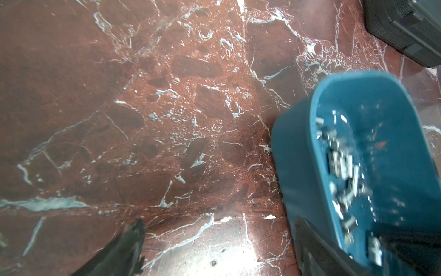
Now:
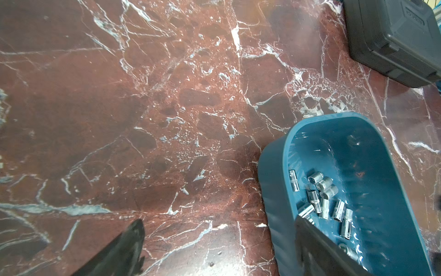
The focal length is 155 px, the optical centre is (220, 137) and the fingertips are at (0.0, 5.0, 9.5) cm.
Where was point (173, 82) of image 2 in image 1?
[164, 46]
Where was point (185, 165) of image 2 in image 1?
[180, 148]
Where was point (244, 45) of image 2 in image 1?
[250, 7]
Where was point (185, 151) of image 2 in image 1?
[180, 131]
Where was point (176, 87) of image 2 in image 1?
[168, 53]
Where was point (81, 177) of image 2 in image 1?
[45, 163]
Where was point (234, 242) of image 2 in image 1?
[239, 237]
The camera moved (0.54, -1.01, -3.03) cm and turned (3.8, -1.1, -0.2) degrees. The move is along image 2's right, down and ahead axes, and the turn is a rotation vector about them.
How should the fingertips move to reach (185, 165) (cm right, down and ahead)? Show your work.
Same point in image 1: (180, 148)
Lens distortion: small
With the camera's turn undone = (180, 148) rotated by (-3.8, 1.1, 0.2) degrees = (183, 158)
Disparity in y = 158 - 165 = -7 px, too small to triangulate
Depth by eye: about 17.1 cm
Right of the camera: about -3.9 cm
Down from the camera: about 2.9 cm
Offset = (right, down, depth) - fingertips = (-3.9, 2.9, 17.1) - (0.0, 5.0, 9.5) = (-3.9, -2.1, 7.6) cm
Would the fingertips close on that exact spot? no
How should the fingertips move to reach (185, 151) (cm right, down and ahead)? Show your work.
Same point in image 1: (180, 131)
Lens distortion: small, but non-square pixels can throw off triangulation
Depth by eye: about 17.4 cm
Right of the camera = (x - centre x) * depth / focal length = (185 - 220) * 17.4 / 155 = -3.9 cm
Down from the camera = (y - centre y) * depth / focal length = (151 - 137) * 17.4 / 155 = 1.6 cm
Offset = (right, down, depth) - fingertips = (-3.9, 1.6, 17.4) - (0.0, 5.0, 9.5) = (-3.9, -3.4, 7.9) cm
Would the fingertips close on that exact spot? no
